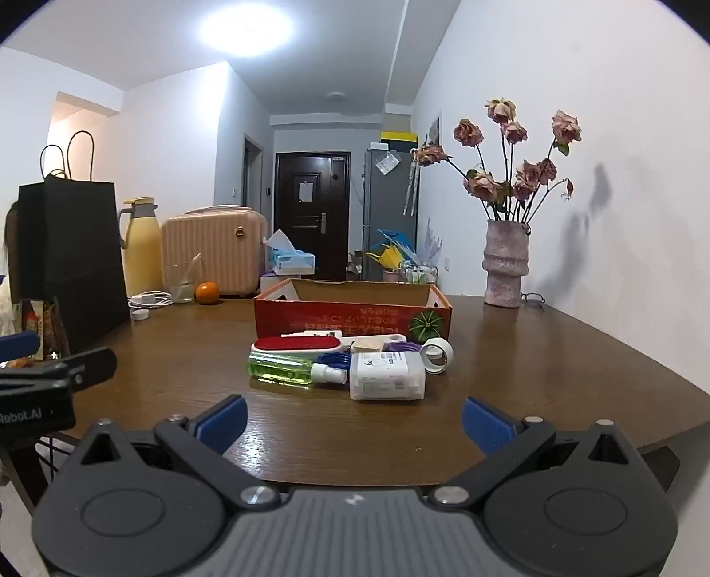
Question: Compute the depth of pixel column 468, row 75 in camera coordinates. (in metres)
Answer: The depth is 1.457 m.

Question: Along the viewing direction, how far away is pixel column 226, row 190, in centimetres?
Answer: The depth is 301.9 cm.

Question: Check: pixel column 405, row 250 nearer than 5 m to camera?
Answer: yep

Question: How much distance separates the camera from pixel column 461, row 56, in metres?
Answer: Around 1.512 m.

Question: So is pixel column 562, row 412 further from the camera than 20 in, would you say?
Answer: nope

